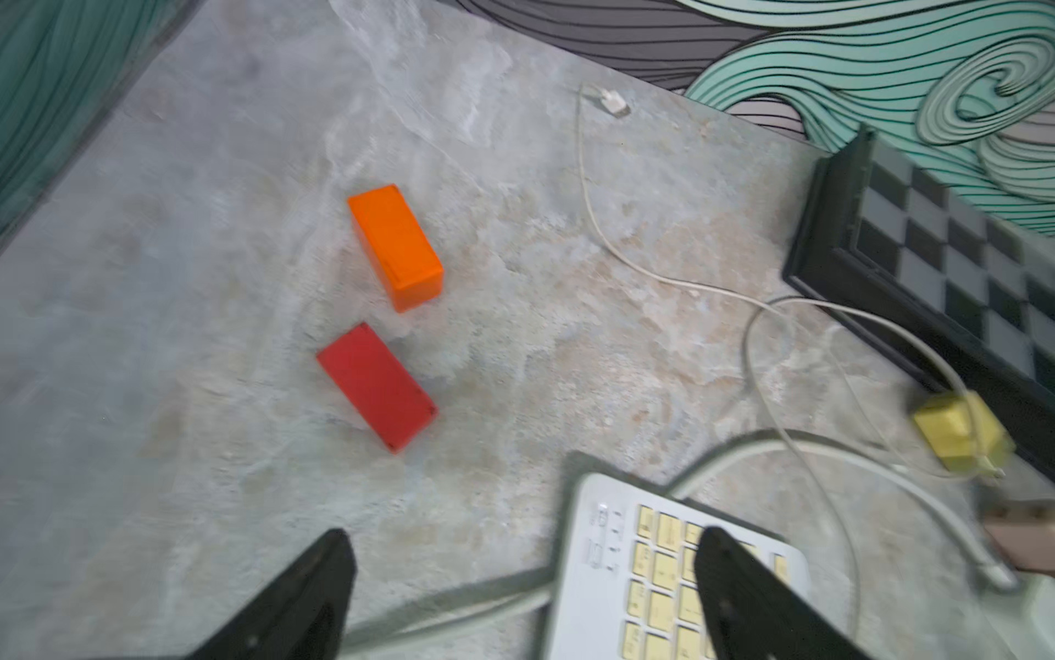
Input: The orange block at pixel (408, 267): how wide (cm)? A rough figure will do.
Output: around 3 centimetres
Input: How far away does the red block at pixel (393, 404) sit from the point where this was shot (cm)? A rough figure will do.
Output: around 18 centimetres
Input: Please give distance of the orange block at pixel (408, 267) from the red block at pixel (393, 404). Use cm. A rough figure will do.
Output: around 7 centimetres
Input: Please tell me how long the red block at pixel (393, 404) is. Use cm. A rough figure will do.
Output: around 6 centimetres
